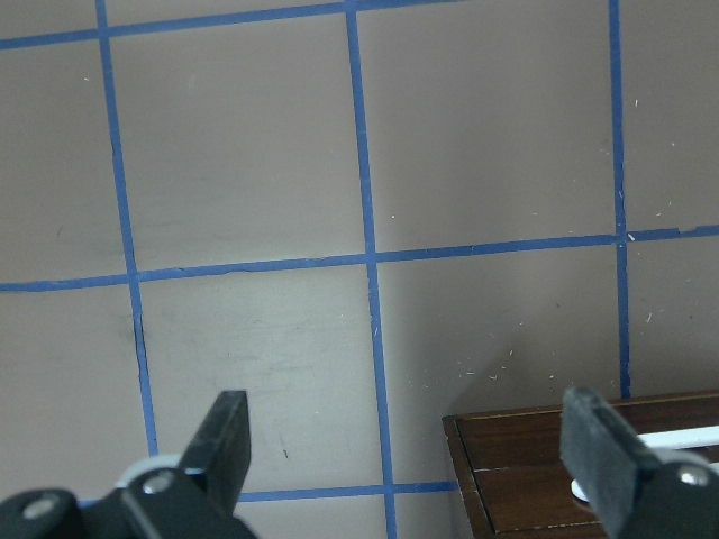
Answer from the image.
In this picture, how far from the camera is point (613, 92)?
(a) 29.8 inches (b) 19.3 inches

(b)

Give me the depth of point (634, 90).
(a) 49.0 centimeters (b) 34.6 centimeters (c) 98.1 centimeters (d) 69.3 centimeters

(a)

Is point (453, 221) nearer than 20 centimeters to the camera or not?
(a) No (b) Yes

(a)

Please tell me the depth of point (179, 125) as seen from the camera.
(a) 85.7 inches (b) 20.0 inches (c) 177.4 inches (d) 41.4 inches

(b)

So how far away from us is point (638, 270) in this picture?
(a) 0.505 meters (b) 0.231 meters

(a)

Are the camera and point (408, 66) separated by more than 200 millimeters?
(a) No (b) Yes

(b)

